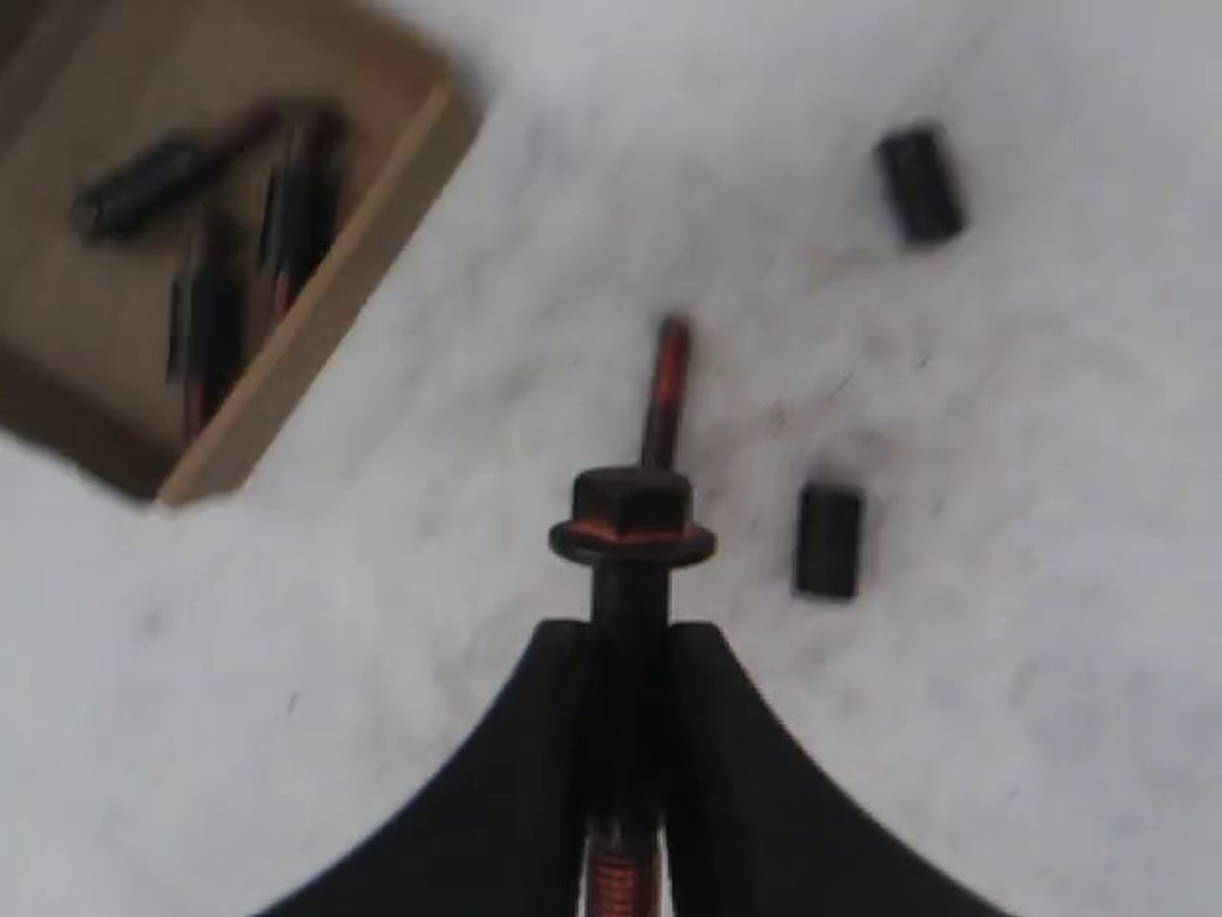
Do you know how wide the sleeve is, in millimeters? Just the number.
18

How far apart, point to point, are the sleeve seen at (825, 541) and the bolt seen at (634, 520), in millimeters? Just the number.
170

Before I go further, how long is the sleeve, in millimeters? Just the number.
32

